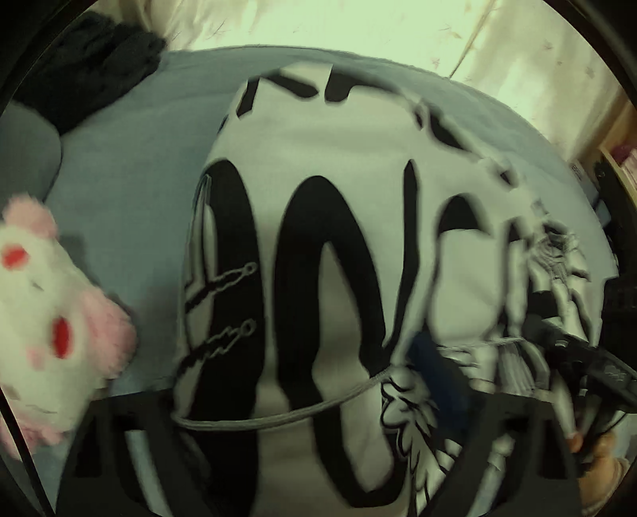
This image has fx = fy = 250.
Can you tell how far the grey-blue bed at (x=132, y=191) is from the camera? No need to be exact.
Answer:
18cm.
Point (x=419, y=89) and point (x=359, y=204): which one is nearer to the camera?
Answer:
Point (x=359, y=204).
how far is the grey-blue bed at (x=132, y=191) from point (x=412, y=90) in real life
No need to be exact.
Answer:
48cm.
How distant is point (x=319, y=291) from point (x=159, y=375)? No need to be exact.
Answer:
12cm.
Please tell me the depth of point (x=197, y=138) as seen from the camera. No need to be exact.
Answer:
22cm.
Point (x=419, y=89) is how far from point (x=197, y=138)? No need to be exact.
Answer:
43cm.
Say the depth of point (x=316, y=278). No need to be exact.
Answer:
11cm.
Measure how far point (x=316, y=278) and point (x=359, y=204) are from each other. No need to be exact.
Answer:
5cm.
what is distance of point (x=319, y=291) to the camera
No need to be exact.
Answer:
11cm.
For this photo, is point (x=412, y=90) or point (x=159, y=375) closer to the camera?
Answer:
Point (x=159, y=375).
